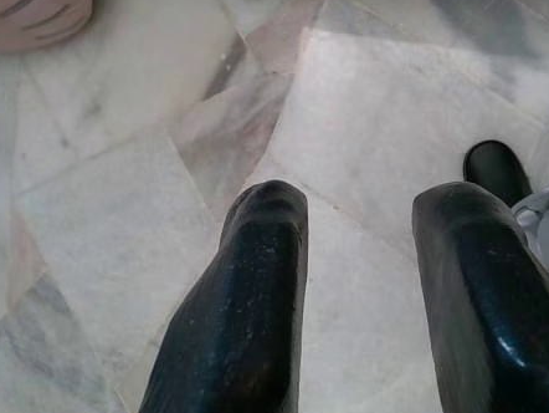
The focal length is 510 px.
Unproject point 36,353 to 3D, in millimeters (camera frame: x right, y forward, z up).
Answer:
(-371, 847, -229)

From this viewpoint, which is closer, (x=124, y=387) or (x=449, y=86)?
(x=449, y=86)

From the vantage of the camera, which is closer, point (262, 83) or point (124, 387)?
point (262, 83)

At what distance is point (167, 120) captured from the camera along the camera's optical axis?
0.73m

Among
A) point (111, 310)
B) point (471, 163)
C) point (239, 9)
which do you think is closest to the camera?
point (471, 163)

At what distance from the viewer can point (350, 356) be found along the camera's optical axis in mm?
676

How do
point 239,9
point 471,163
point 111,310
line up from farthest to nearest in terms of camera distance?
point 111,310
point 239,9
point 471,163

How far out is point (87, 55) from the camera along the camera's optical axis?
760 mm

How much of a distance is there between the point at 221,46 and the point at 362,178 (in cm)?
26.6

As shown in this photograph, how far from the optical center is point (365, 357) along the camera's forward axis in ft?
2.20

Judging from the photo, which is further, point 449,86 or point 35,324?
point 35,324

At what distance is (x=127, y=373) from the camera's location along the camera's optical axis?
79.3cm

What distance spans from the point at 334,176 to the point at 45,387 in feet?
1.89

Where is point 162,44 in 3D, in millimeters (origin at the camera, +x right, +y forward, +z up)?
(-160, 719, 233)

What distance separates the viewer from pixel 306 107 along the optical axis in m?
0.66

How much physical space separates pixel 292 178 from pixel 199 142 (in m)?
0.14

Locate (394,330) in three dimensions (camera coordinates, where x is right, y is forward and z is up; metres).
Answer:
(0.156, 0.653, -0.160)

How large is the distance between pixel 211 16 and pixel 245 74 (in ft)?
0.31

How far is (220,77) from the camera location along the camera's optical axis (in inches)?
27.38

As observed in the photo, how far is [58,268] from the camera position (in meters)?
0.81

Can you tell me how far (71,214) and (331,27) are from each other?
47.7 centimetres

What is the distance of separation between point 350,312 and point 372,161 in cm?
20.3

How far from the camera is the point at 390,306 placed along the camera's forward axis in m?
0.65
